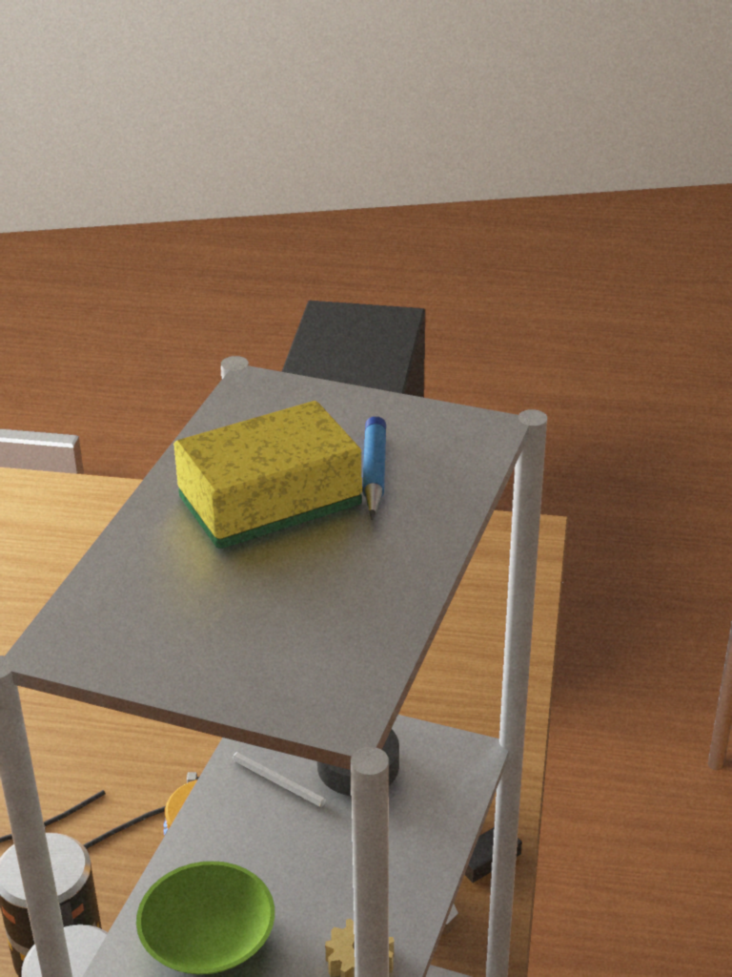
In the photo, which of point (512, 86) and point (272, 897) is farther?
point (512, 86)

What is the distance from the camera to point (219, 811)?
1.04m

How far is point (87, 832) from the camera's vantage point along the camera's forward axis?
139.4 centimetres

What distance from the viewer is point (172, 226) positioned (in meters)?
4.38

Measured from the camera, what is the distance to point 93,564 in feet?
2.71

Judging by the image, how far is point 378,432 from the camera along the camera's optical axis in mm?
901

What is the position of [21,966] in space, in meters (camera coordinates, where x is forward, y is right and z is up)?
(1.249, -0.273, -0.377)

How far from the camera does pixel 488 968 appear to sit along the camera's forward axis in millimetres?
1234

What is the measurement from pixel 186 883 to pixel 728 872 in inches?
68.66

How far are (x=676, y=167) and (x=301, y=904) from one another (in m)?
3.85

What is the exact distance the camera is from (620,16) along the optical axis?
4.24 metres

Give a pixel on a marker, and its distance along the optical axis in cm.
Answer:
(374, 463), 87.6 cm

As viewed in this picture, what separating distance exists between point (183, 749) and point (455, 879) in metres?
0.53

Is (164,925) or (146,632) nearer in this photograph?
(146,632)

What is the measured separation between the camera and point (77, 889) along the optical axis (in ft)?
3.97

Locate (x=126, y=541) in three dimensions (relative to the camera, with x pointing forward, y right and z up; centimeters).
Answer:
(84.1, -12.8, -2.8)

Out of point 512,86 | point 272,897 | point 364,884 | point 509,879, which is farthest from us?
point 512,86

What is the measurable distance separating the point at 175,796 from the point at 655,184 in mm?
3614
